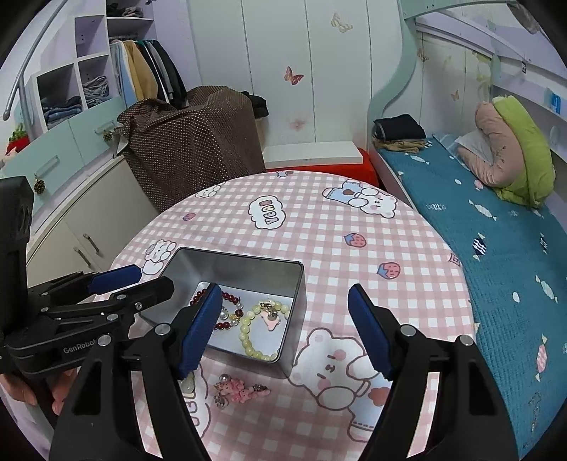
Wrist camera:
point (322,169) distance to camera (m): 1.25
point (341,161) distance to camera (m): 1.24
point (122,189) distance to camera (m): 0.78
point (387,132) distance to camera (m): 1.10
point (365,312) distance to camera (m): 0.09
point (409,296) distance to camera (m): 0.22
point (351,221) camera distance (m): 0.33
